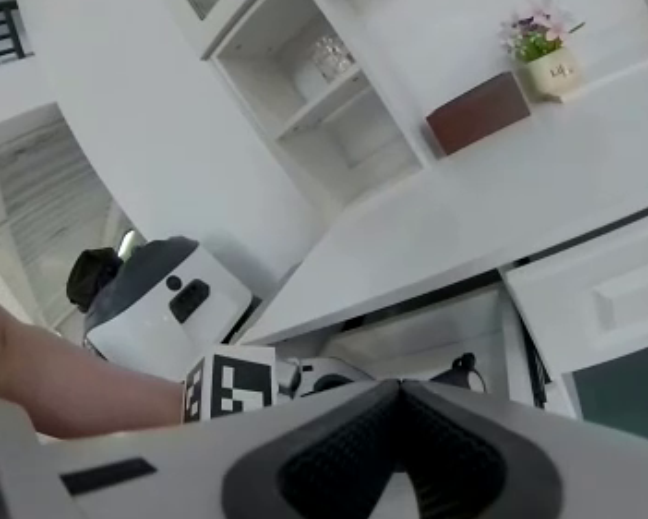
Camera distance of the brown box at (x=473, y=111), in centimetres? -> 46.3 centimetres
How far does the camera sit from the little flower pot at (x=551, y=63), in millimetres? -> 361 millimetres
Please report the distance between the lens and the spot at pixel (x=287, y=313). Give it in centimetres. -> 42.2 centimetres
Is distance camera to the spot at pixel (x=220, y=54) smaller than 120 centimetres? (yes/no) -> yes
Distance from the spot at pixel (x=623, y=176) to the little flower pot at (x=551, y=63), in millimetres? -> 450 millimetres
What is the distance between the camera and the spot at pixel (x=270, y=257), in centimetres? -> 121.0 centimetres
